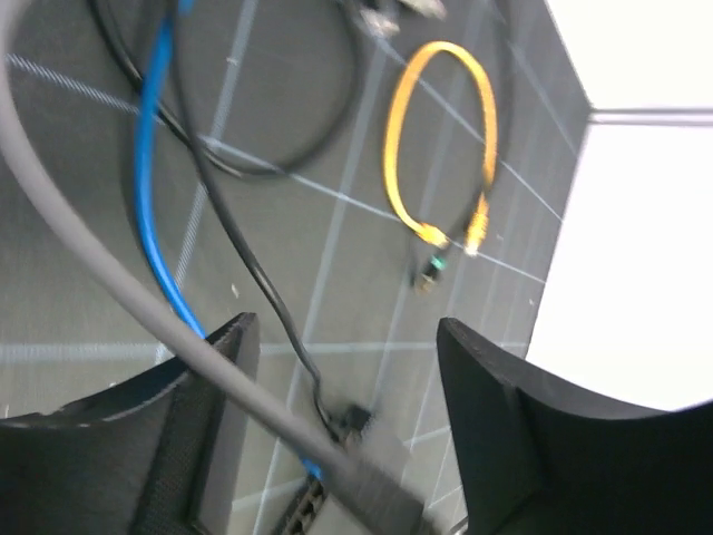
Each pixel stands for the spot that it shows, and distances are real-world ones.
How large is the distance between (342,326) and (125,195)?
0.600 ft

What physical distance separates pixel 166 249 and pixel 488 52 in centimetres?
35.4

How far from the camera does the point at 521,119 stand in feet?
1.66

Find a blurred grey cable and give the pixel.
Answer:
(101,268)

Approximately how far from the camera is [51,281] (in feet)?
0.58

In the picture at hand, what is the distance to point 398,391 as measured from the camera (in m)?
0.42

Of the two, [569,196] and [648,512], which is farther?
[569,196]

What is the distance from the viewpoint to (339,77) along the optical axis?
27.3cm

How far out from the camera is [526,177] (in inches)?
21.86

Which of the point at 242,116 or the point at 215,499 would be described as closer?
the point at 215,499

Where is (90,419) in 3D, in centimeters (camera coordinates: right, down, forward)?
(-3.8, 2.2, 6.2)

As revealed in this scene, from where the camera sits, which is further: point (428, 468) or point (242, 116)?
point (428, 468)

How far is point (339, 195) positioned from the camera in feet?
0.97

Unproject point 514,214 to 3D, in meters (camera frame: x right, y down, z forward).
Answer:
(0.197, -0.070, 0.549)

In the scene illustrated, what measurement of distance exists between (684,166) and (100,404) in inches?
33.29

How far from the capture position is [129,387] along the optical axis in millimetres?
86

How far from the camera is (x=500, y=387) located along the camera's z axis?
0.286ft

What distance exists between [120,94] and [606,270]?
2.490 ft
